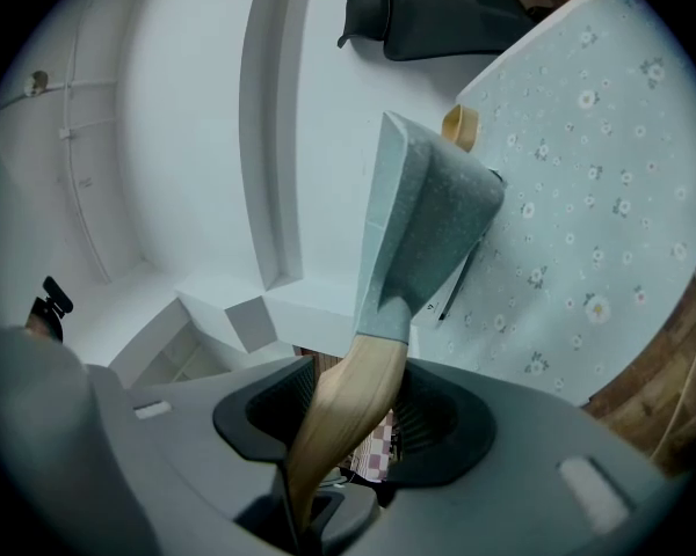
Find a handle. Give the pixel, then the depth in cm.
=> 349,410, 6.1 cm
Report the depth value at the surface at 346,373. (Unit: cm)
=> 6.9 cm.
